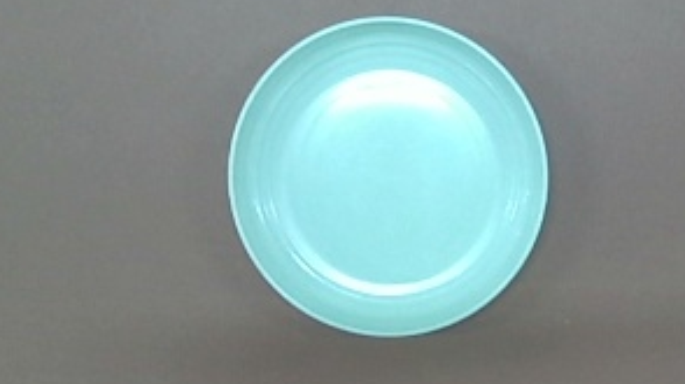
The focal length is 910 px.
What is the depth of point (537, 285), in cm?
59.4
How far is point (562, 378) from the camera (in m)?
0.602
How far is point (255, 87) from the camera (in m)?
0.552
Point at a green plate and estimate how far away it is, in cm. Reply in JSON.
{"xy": [385, 175], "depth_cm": 57.9}
